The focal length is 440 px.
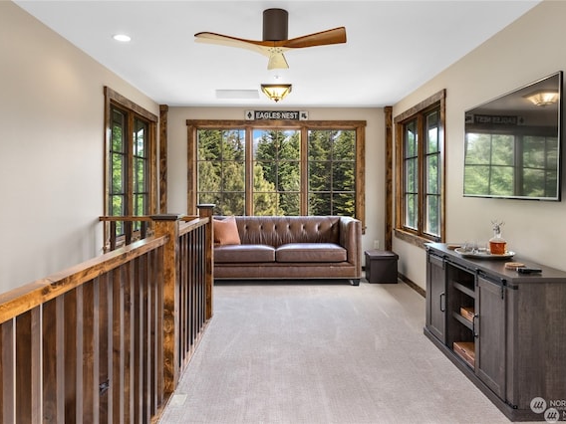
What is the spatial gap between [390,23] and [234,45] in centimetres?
121

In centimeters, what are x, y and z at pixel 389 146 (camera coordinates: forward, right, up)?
(653, 160, 98)

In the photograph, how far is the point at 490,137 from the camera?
3219 millimetres

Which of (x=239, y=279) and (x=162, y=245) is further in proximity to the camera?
(x=239, y=279)

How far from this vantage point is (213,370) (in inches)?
116

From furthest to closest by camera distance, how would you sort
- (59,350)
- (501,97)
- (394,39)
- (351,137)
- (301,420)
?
(351,137)
(394,39)
(501,97)
(301,420)
(59,350)

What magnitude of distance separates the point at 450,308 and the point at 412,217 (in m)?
2.90

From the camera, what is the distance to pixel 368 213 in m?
6.78

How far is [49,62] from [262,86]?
1.98 m

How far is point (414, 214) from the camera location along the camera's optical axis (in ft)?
19.3

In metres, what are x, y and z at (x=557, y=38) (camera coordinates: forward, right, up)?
(2.66, 1.69, 1.07)

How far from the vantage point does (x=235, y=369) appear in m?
2.95

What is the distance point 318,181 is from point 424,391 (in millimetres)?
4508

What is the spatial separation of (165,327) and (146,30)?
2.35 meters

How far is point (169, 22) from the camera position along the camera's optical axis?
3325 mm

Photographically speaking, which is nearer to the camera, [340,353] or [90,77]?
[340,353]

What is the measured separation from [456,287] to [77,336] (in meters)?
2.61

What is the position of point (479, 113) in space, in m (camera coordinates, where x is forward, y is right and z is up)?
(3.38, 1.54, 0.77)

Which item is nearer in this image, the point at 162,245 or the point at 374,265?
the point at 162,245

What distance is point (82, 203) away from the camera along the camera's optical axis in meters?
4.10

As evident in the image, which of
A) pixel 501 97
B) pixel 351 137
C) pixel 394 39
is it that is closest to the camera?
pixel 501 97

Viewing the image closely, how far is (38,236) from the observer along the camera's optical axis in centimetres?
335

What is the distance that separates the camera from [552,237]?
2.68m
